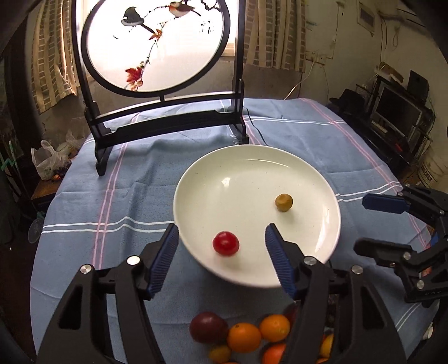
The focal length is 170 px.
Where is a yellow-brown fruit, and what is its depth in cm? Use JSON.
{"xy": [283, 202], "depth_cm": 24.5}
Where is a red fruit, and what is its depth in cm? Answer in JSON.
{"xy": [225, 243], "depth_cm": 19.4}
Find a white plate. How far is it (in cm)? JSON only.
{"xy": [308, 179], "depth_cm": 28.6}
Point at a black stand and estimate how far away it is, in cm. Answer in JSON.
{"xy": [157, 48], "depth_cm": 23.6}
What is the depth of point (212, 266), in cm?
17.5
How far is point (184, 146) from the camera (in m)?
0.379
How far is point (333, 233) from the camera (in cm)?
20.0
